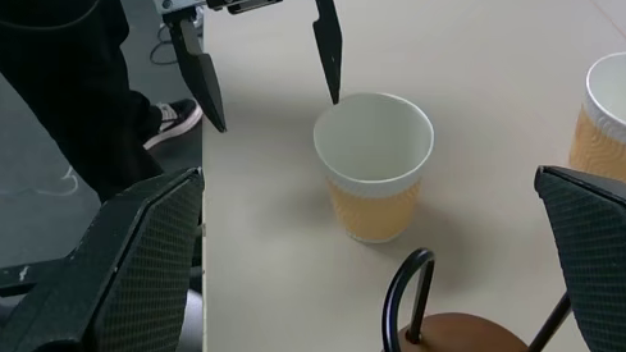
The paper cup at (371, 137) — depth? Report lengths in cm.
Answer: 34 centimetres.
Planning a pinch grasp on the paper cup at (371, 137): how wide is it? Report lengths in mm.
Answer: 67 millimetres.
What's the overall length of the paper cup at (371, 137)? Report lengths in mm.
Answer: 98 millimetres.
